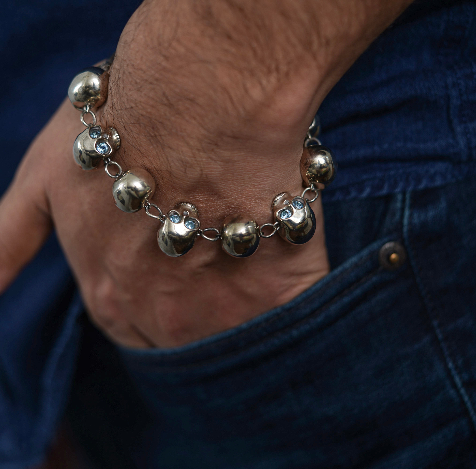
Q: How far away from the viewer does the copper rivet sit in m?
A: 0.195 m
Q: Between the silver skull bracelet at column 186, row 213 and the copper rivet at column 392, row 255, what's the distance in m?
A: 0.068 m
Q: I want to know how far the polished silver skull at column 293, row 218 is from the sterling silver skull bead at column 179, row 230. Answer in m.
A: 0.035 m
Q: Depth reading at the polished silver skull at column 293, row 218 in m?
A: 0.181 m
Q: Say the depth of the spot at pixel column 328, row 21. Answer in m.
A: 0.162 m
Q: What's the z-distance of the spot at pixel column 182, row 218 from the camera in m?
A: 0.183 m
